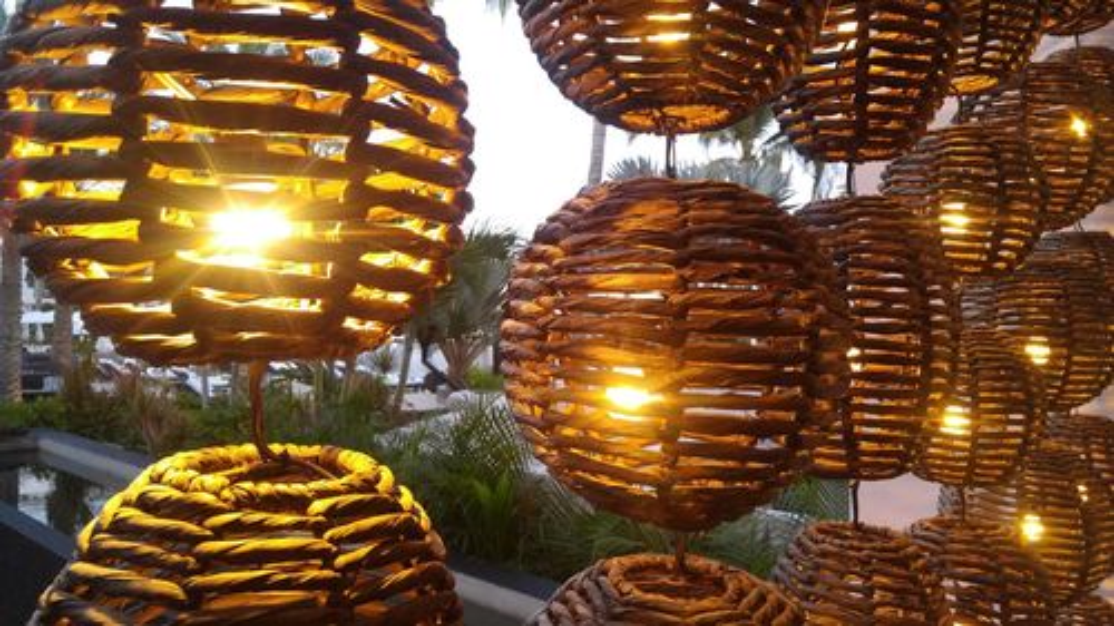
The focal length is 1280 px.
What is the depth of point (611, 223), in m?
1.07
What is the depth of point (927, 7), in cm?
140.1
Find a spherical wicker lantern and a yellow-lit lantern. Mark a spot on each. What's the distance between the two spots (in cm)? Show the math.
Spherical wicker lantern: at (257, 549), depth ≈ 94.1 cm
Yellow-lit lantern: at (671, 348), depth ≈ 102.8 cm
Difference in the image plane ≈ 34.4 cm
Depth difference = 102.8 - 94.1 = 8.7 cm
Distance = sqrt(difference in the image plane^2 + depth difference^2) = sqrt(34.4^2 + 8.7^2) = 35.5 cm
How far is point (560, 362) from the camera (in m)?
1.07
